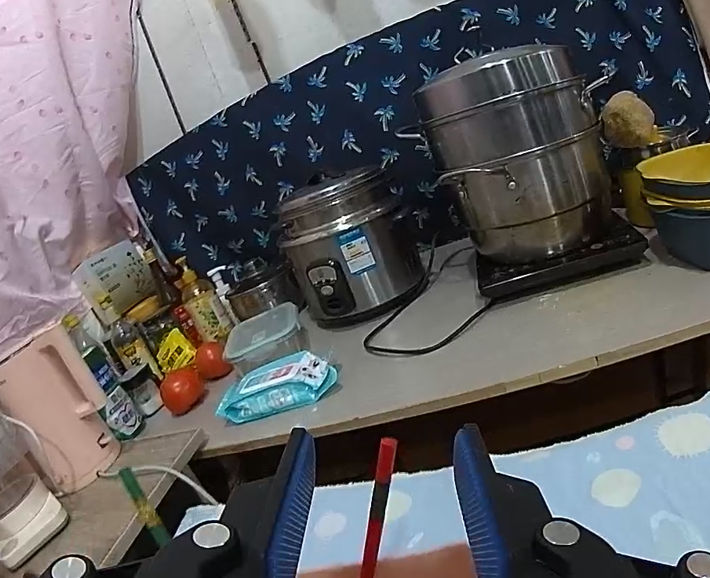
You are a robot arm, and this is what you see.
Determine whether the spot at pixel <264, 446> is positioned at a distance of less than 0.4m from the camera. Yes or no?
no

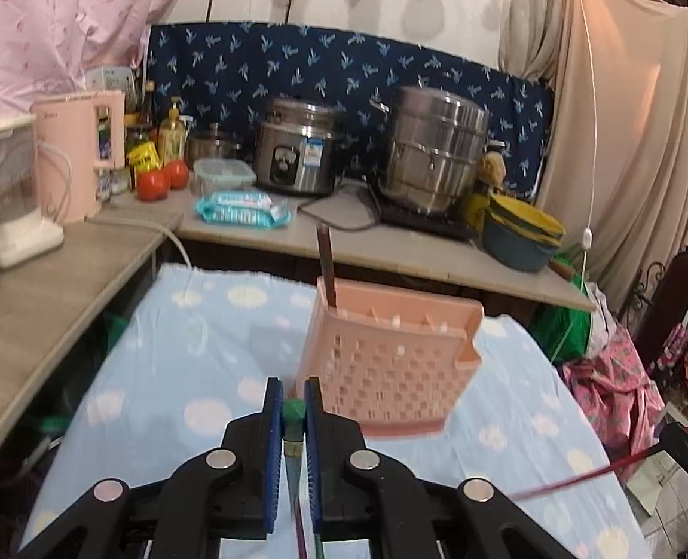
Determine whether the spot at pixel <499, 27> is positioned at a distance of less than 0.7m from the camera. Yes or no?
no

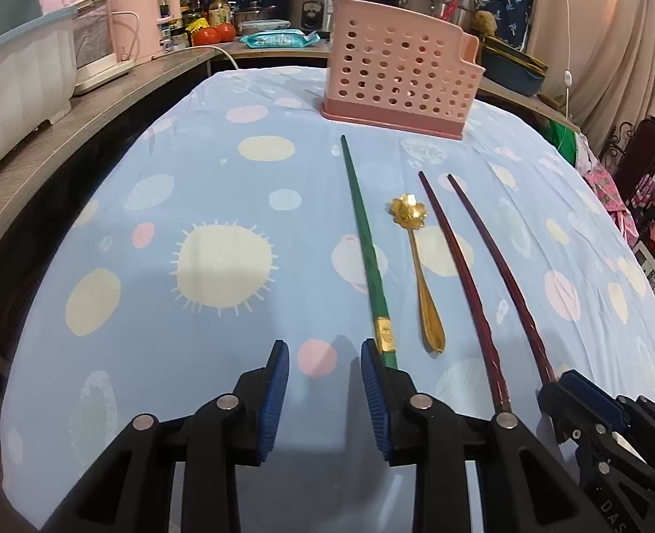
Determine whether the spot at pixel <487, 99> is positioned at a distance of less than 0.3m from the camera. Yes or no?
no

